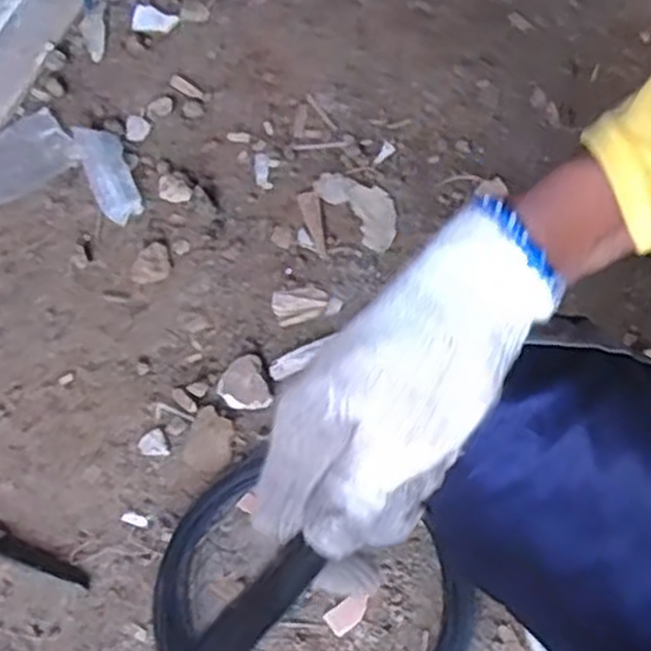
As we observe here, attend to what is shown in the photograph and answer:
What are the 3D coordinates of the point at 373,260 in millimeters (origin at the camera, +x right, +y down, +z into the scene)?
(61, -75, 994)

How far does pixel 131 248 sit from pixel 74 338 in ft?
0.433

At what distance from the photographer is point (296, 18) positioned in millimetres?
1221

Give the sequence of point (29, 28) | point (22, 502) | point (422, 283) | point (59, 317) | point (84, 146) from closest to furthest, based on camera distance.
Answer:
1. point (422, 283)
2. point (22, 502)
3. point (59, 317)
4. point (84, 146)
5. point (29, 28)

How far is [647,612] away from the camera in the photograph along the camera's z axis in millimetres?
424

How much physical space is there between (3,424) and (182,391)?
7.92 inches

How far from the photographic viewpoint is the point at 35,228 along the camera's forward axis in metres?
1.092

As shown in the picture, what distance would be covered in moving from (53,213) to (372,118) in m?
0.418

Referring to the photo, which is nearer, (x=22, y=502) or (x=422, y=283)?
(x=422, y=283)

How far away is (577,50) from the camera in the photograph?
1089 millimetres

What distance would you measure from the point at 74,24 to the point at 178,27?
0.144 m

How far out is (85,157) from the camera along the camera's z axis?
44.56 inches

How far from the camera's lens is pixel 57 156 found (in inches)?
44.85

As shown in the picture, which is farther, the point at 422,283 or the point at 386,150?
the point at 386,150

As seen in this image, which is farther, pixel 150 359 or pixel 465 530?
pixel 150 359

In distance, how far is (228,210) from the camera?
3.508 ft

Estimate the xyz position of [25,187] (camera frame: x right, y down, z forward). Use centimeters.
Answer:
(-36.8, -16.7, 112.4)

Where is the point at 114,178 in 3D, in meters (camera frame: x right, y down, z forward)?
(-0.256, -0.178, 1.102)

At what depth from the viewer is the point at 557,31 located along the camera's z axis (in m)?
1.123

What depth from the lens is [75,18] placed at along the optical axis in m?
1.270

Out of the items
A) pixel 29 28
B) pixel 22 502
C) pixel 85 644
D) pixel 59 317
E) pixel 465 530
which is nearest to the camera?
pixel 465 530

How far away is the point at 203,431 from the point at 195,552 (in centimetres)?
13.3

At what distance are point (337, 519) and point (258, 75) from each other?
973mm
